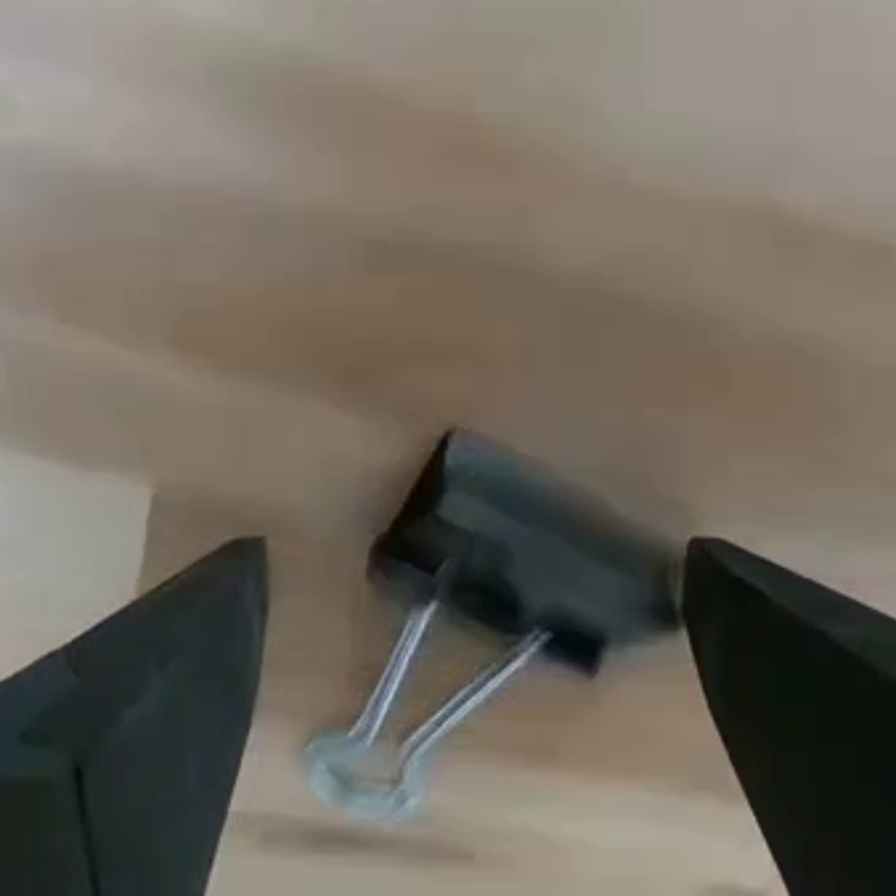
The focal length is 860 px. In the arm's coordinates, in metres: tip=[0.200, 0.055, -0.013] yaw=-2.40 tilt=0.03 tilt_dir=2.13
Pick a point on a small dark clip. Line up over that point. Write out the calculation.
Small dark clip: at (528, 571)
Spot straight below the gripper: (488, 564)
Offset right in the image ≈ 0.005 m
Offset up in the image ≈ 0.001 m
Image right, in the arm's axes = (cos(yaw), sin(yaw)) = (cos(-2.40), sin(-2.40)) = (-0.737, -0.675)
Image up, in the arm's axes = (-sin(yaw), cos(yaw)) = (0.675, -0.737)
Move = offset right × image right + offset up × image up = 0.005 × (-0.737, -0.675) + 0.001 × (0.675, -0.737) = (-0.003, -0.004) m
Target = tip + move = (0.200, 0.055) + (-0.003, -0.004) = (0.197, 0.051) m
Length of the move = √((-0.003)² + (-0.004)²) = 0.005 m
Lined up before the move (within 0.02 m)? 0.005 < 0.02, so yes
